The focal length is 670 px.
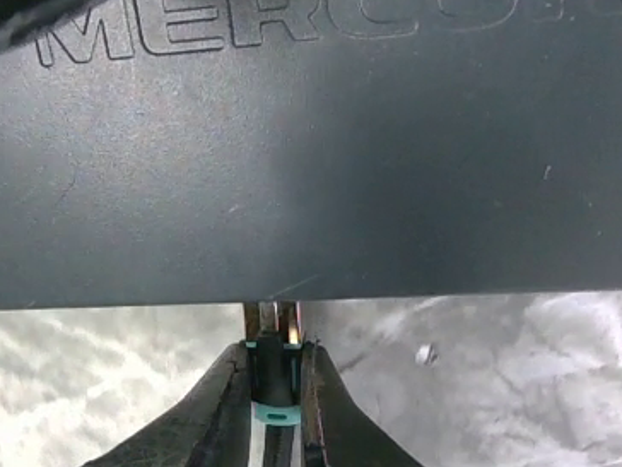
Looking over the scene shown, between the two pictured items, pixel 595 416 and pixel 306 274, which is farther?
pixel 595 416

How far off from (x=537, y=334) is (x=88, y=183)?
3.83 inches

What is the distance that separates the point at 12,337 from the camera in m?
0.162

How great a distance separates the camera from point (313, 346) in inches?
5.42

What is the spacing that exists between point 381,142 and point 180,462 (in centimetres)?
5.8

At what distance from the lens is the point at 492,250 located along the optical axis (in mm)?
115

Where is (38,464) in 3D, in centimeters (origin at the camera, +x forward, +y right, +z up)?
(17.6, -7.4, -6.2)

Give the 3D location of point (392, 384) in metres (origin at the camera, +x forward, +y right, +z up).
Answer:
(0.154, 0.019, -0.035)

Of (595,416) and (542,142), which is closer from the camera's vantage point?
(542,142)

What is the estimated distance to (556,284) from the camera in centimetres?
11.8

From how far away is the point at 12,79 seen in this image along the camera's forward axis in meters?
0.110

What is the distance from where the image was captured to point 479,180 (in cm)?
11.0

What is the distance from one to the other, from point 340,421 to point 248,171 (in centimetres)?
4.4

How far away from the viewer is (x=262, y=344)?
0.463 ft

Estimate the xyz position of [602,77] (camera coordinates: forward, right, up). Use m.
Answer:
(0.103, 0.044, 0.023)

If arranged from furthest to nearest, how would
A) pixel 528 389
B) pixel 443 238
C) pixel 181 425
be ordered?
pixel 528 389 → pixel 443 238 → pixel 181 425

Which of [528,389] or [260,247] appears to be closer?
[260,247]

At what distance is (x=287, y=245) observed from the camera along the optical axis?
0.118 meters

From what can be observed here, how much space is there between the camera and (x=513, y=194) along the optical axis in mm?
111

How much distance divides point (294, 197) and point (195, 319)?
0.053m

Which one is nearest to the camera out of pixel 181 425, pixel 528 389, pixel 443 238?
pixel 181 425

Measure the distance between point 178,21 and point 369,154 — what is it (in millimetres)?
36

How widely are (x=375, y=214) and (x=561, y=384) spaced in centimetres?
6.8
